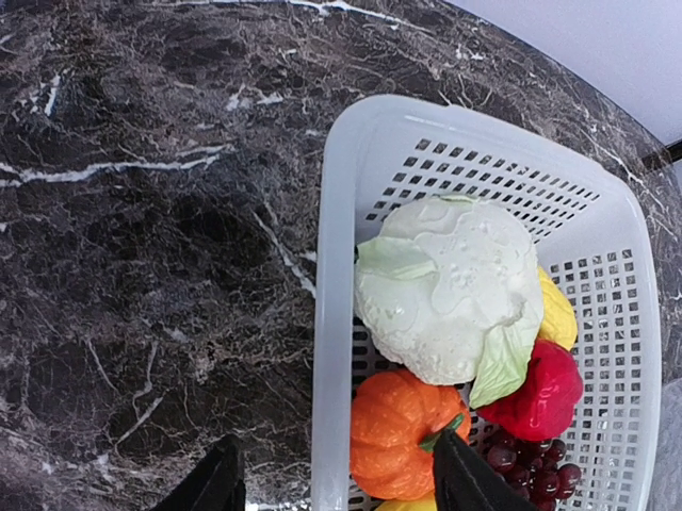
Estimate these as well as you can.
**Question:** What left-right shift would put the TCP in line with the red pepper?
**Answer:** right: 0.125 m

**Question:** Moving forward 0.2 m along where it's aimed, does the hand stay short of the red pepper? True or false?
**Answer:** false

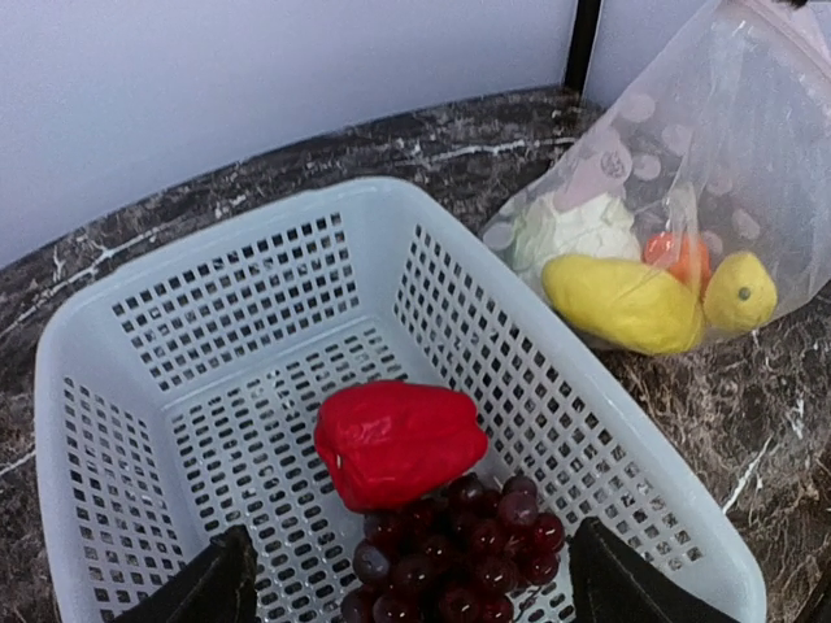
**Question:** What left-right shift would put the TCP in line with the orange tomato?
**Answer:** right: 0.147 m

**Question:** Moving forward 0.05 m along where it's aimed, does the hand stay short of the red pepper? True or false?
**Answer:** true

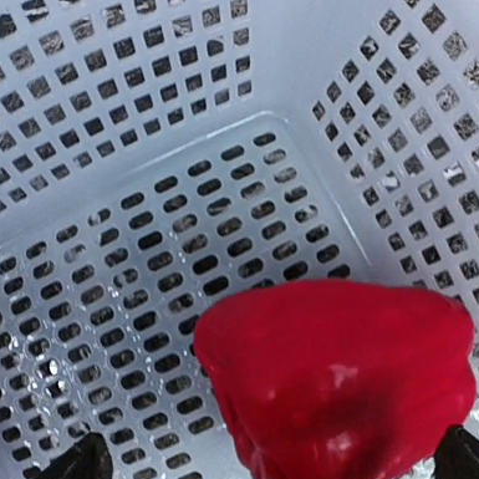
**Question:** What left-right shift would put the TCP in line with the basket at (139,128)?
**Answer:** left: 0.053 m

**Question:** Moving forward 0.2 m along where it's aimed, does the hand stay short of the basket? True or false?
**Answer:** false

